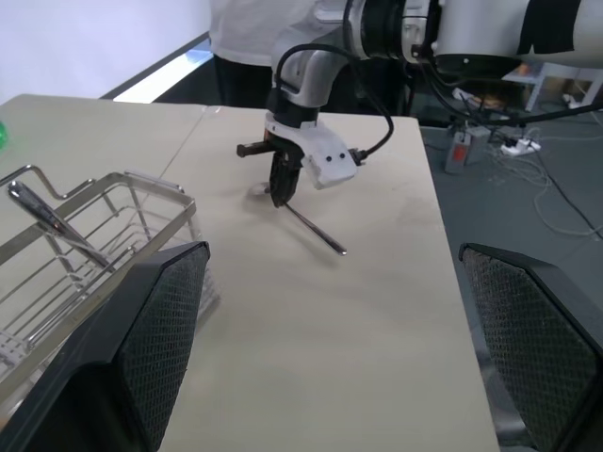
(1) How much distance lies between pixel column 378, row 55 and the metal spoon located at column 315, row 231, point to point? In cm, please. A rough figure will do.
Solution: Approx. 19cm.
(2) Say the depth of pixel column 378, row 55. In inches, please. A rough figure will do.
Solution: Approx. 14in.
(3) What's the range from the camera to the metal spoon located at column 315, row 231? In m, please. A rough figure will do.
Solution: Approx. 0.43m.
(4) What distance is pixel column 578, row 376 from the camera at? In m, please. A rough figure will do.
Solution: Approx. 0.06m.
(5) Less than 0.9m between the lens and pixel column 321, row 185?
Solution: Yep.
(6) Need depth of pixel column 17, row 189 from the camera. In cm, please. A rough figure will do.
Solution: Approx. 24cm.
